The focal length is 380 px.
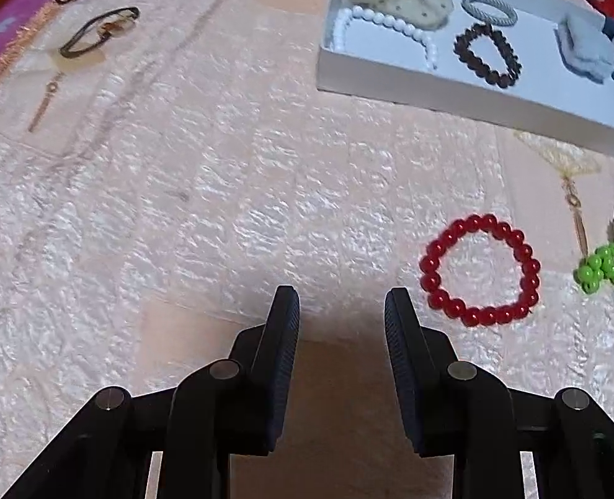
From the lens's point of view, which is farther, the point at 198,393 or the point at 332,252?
the point at 332,252

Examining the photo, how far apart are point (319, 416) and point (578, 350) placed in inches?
5.41

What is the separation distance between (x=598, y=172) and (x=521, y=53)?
13.0 centimetres

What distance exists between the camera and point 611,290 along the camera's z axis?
0.572 feet

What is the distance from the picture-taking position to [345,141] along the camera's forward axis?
21.2 cm

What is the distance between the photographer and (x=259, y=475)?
13.8cm

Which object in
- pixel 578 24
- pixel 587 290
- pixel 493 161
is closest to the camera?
pixel 587 290

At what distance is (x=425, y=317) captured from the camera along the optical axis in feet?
0.56

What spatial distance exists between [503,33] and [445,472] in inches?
13.62

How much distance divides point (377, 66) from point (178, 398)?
0.20 m

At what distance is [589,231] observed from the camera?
191 millimetres

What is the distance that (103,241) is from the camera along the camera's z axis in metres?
0.18

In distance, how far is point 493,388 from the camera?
0.07 metres

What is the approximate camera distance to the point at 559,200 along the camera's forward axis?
200 mm

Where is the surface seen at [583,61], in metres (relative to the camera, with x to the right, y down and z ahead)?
(0.242, -0.160, 0.240)

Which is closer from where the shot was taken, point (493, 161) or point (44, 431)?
point (44, 431)

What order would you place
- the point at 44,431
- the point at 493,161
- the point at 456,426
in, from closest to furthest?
1. the point at 456,426
2. the point at 44,431
3. the point at 493,161

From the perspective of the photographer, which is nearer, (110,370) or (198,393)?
(198,393)

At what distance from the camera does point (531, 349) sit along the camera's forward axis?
0.16m

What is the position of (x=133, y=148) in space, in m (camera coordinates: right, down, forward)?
(-0.105, -0.057, 0.205)

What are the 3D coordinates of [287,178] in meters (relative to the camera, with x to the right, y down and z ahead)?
(-0.011, -0.037, 0.200)

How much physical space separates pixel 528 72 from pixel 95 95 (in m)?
0.34

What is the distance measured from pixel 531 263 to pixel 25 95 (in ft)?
1.24
